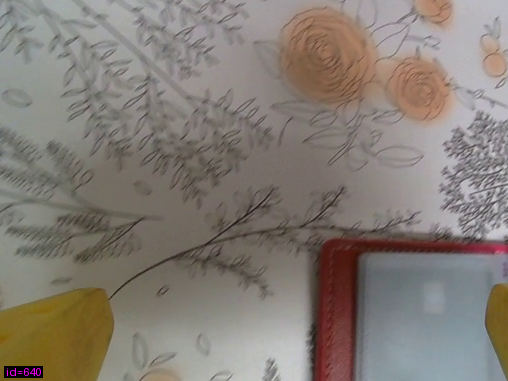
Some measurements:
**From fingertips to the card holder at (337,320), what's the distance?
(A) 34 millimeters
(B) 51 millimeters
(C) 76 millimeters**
(B)

